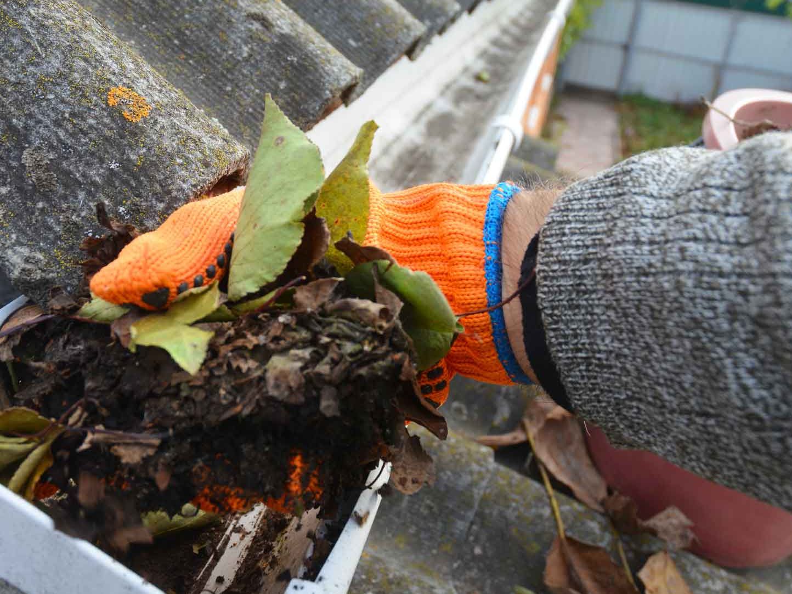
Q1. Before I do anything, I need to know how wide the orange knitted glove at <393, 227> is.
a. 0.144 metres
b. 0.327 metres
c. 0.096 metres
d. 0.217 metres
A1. c

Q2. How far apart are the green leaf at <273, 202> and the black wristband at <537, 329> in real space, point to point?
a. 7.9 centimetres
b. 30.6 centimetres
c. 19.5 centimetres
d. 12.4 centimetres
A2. d

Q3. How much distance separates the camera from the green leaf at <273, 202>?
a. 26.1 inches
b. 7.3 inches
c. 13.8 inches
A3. c

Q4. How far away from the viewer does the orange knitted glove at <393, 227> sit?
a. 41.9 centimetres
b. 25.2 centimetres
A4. a

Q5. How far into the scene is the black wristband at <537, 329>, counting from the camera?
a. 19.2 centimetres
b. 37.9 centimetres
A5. b

